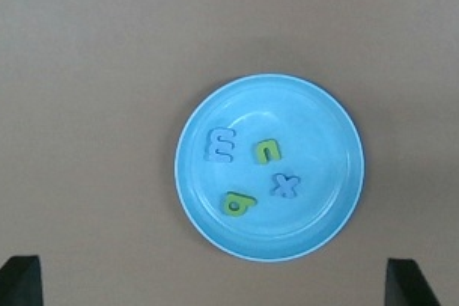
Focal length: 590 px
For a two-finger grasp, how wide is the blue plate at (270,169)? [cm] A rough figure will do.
The true width of the blue plate at (270,169) is 20 cm.
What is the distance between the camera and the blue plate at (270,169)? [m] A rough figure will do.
The blue plate at (270,169) appears at a camera distance of 0.63 m.
